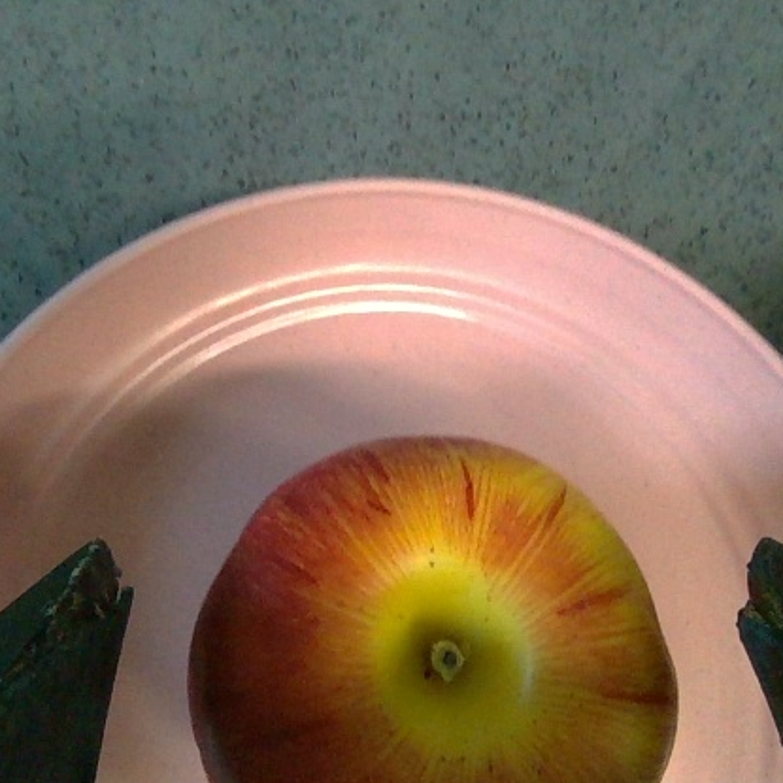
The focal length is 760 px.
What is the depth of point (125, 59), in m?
0.21
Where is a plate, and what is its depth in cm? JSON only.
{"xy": [280, 329], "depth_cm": 17.5}
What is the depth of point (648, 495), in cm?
17.3
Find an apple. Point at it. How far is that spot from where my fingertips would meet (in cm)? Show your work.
Where the fingertips would meet: pixel (418, 550), depth ≈ 10.2 cm
Apple: pixel (431, 649), depth ≈ 9.4 cm
Ahead = object depth - fingertip depth = 9.4 - 10.2 = -0.8 cm
Right of the fingertips ≈ 0.1 cm
Down from the fingertips ≈ 1.1 cm
Straight-line distance = √(ahead² + right² + down²) = √((-0.8)² + 0.1² + 1.1²) = 1.4 cm
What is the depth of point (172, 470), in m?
0.17
